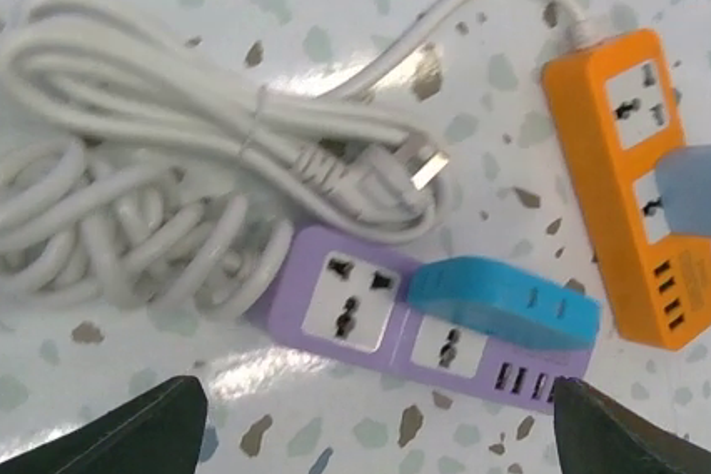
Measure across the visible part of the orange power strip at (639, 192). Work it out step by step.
Real span ≈ 15.8 cm
Edge pixels: (596, 46), (685, 344)
Apparent span = √((685 - 596)² + (344 - 46)²) = 311 px
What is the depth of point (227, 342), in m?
0.270
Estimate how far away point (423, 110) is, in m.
0.292
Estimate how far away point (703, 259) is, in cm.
33.7
